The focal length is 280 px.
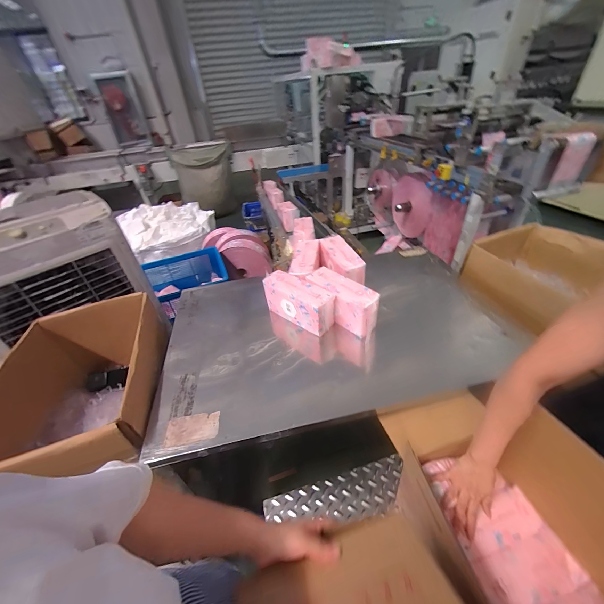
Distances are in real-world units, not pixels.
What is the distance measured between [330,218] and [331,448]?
85.18 inches

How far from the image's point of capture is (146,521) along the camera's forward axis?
1.130 feet

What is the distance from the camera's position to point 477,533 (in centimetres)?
55.2

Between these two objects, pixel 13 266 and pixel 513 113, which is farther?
pixel 513 113

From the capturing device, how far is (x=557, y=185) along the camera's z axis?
1185 millimetres

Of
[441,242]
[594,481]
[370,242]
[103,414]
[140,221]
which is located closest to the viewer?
[594,481]

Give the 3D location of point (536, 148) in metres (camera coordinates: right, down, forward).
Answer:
(0.946, -0.620, 1.118)

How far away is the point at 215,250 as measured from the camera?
2064mm

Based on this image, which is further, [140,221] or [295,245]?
[140,221]

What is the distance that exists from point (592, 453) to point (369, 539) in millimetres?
471

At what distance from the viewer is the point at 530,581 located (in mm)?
512

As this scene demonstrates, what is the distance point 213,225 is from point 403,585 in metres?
2.810

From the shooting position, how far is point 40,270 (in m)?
0.924

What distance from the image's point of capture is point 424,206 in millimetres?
1959

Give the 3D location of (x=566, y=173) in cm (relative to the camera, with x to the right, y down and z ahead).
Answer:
(111.1, -53.9, 115.9)

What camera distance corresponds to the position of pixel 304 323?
90.2 centimetres

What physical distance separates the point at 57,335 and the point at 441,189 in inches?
80.85

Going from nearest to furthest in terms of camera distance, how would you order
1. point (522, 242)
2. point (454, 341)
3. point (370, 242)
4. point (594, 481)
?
point (594, 481) → point (454, 341) → point (522, 242) → point (370, 242)

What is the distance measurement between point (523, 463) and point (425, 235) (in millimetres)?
1600

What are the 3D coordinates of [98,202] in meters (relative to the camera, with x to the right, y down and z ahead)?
(-0.747, -0.367, 1.015)

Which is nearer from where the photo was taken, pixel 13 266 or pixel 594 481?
pixel 594 481

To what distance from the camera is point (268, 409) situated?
3.614 ft

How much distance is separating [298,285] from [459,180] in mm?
1240
